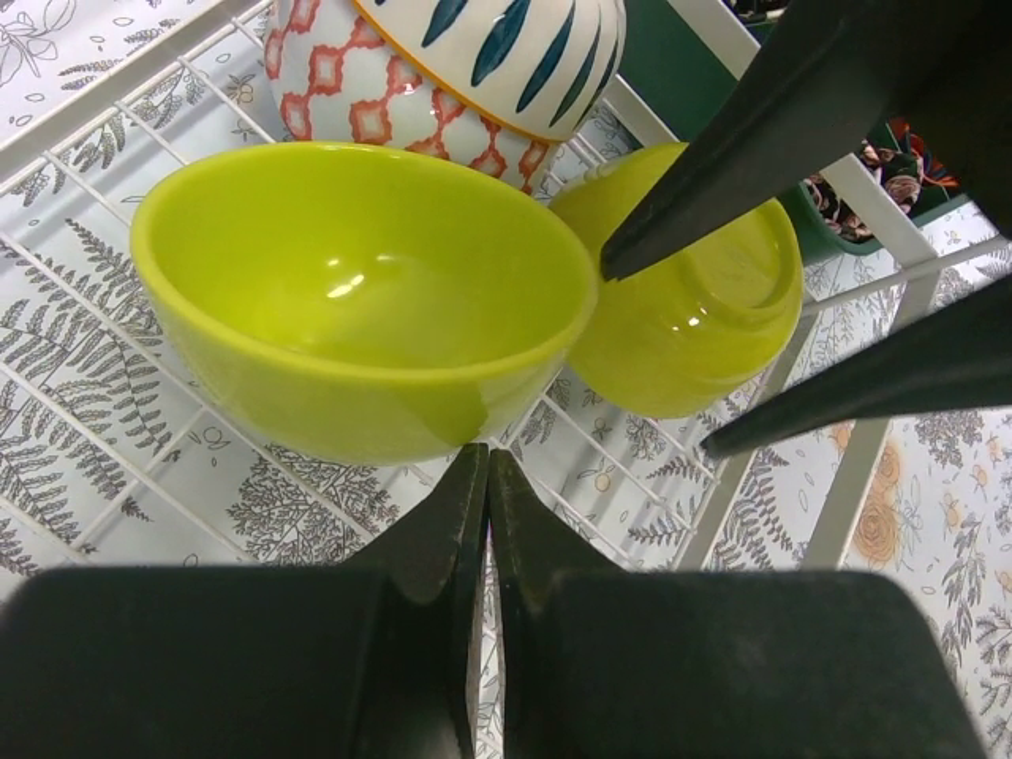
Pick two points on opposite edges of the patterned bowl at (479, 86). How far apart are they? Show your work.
Physical size ~ 10.9 cm
Edge pixels: (274, 96), (598, 96)
Apparent size = 598 - 274 = 324 px
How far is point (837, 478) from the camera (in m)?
0.213
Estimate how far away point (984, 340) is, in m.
0.090
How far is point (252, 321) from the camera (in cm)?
17.1
